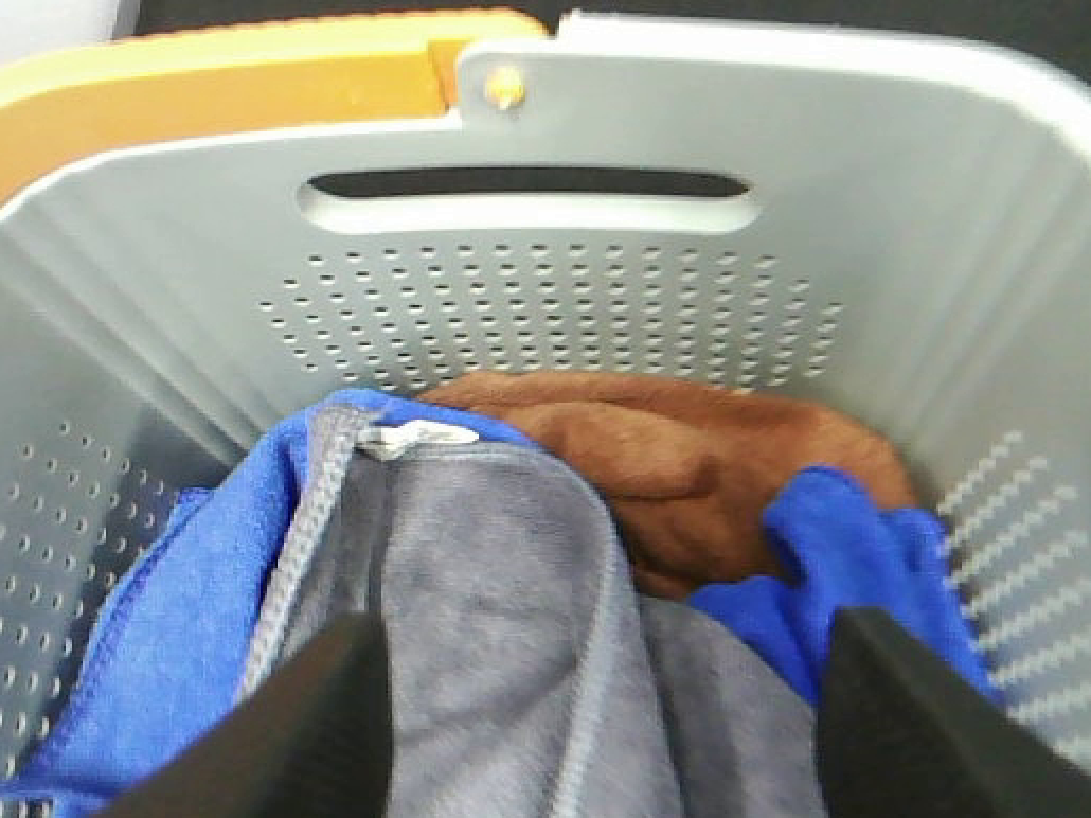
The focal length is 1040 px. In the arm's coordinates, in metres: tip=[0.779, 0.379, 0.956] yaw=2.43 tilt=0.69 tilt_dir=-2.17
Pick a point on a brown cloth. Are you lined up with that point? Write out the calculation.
Brown cloth: pixel (672, 446)
Going straight down, the gripper lands at: (640, 725)
Error right in the image ≈ 0.009 m
Error up in the image ≈ 0.079 m
Image right, in the arm's axes = (cos(yaw), sin(yaw)) = (cos(2.43), sin(2.43)) = (-0.757, 0.653)
Image up, in the arm's axes = (-sin(yaw), cos(yaw)) = (-0.653, -0.757)
Move = error right · image right + error up · image up = 0.009 · (-0.757, 0.653) + 0.079 · (-0.653, -0.757) = (-0.058, -0.054) m
Target = tip + move = (0.779, 0.379) + (-0.058, -0.054) = (0.721, 0.325) m
Length of the move = √((-0.058)² + (-0.054)²) = 0.079 m
Lined up (within 0.02 m)? 0.079 ≥ 0.02, so no
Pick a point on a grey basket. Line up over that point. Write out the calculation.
Grey basket: pixel (945, 225)
Going straight down, the gripper lands at: (640, 725)
Error right in the image ≈ 0.069 m
Error up in the image ≈ 0.105 m
Image right, in the arm's axes = (cos(yaw), sin(yaw)) = (cos(2.43), sin(2.43)) = (-0.757, 0.653)
Image up, in the arm's axes = (-sin(yaw), cos(yaw)) = (-0.653, -0.757)
Move = error right · image right + error up · image up = 0.069 · (-0.757, 0.653) + 0.105 · (-0.653, -0.757) = (-0.121, -0.034) m
Target = tip + move = (0.779, 0.379) + (-0.121, -0.034) = (0.658, 0.345) m
Length of the move = √((-0.121)² + (-0.034)²) = 0.126 m
Lined up to begin with (within 0.02 m)? 0.126 ≥ 0.02, so no
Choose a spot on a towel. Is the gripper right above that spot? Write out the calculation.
Towel: pixel (484, 583)
Going straight down, the gripper lands at: (640, 725)
Error right in the image ≈ -0.041 m
Error up in the image ≈ 0.035 m
Image right, in the arm's axes = (cos(yaw), sin(yaw)) = (cos(2.43), sin(2.43)) = (-0.757, 0.653)
Image up, in the arm's axes = (-sin(yaw), cos(yaw)) = (-0.653, -0.757)
Move = error right · image right + error up · image up = -0.041 · (-0.757, 0.653) + 0.035 · (-0.653, -0.757) = (0.008, -0.053) m
Target = tip + move = (0.779, 0.379) + (0.008, -0.053) = (0.787, 0.326) m
Length of the move = √(0.008² + (-0.053)²) = 0.054 m
Lined up (within 0.02 m)? 0.054 ≥ 0.02, so no
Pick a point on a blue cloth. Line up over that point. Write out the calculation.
Blue cloth: pixel (159, 605)
Going straight down, the gripper lands at: (640, 725)
Error right in the image ≈ -0.121 m
Error up in the image ≈ 0.029 m
Image right, in the arm's axes = (cos(yaw), sin(yaw)) = (cos(2.43), sin(2.43)) = (-0.757, 0.653)
Image up, in the arm's axes = (-sin(yaw), cos(yaw)) = (-0.653, -0.757)
Move = error right · image right + error up · image up = -0.121 · (-0.757, 0.653) + 0.029 · (-0.653, -0.757) = (0.073, -0.101) m
Target = tip + move = (0.779, 0.379) + (0.073, -0.101) = (0.852, 0.278) m
Length of the move = √(0.073² + (-0.101)²) = 0.125 m
Lined up to begin with (within 0.02 m)? 0.125 ≥ 0.02, so no
